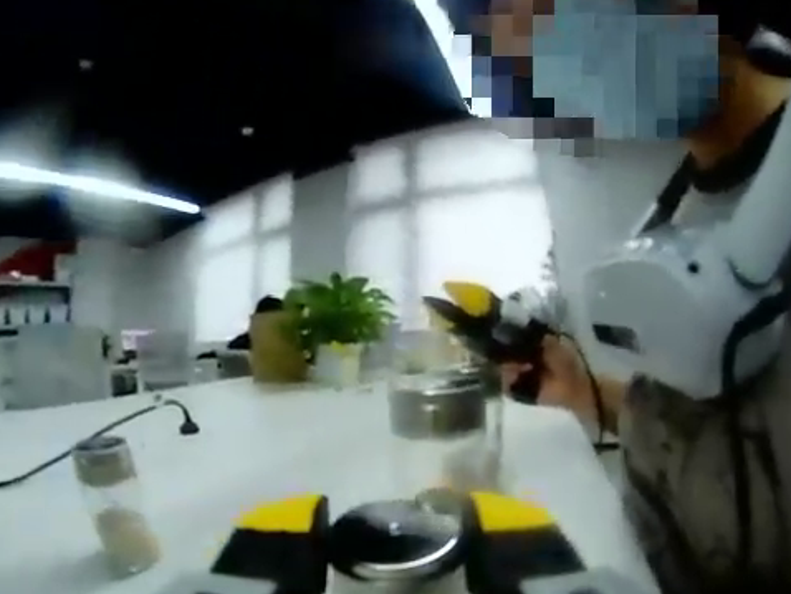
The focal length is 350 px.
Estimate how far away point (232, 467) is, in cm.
36.4
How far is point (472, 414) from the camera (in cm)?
17.4
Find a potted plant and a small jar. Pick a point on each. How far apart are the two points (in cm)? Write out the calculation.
Potted plant: at (343, 315), depth ≈ 108.0 cm
Small jar: at (141, 551), depth ≈ 15.2 cm
Offset in the image plane ≈ 23.3 cm
Depth offset = 108.0 − 15.2 = 92.8 cm
Distance = √(offset in the image plane² + depth offset²) = √(23.3² + 92.8²) = 95.7 cm
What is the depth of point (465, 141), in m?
2.522
